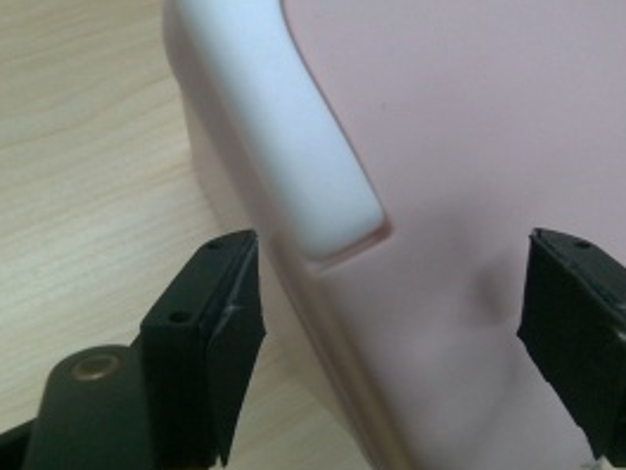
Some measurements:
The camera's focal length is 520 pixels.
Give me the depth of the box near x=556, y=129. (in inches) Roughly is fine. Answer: 5
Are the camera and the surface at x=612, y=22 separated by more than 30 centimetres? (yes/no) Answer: no
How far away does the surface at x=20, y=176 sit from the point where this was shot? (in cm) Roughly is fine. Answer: 24
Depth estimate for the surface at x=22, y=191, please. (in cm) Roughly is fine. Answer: 24
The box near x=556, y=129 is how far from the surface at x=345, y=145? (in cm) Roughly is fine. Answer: 6
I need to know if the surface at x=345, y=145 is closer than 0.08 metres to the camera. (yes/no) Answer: no
